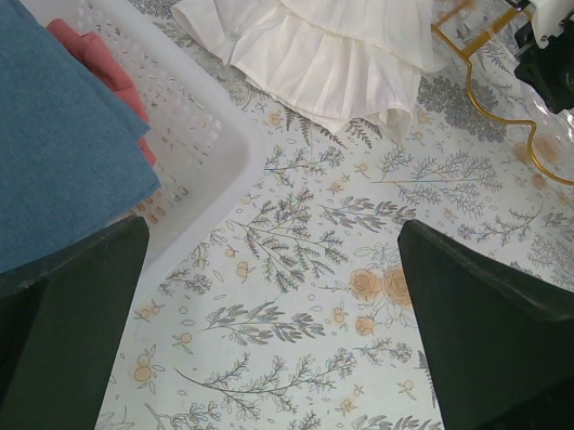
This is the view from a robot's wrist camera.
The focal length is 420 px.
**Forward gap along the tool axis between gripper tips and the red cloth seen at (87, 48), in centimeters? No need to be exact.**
Approx. 22cm

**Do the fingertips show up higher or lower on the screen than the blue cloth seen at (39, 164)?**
Lower

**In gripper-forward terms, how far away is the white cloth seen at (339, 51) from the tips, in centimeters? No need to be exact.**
Approx. 32cm

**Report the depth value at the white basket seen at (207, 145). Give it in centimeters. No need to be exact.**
Approx. 35cm

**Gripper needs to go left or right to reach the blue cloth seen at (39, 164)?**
Left

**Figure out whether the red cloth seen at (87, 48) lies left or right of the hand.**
Left

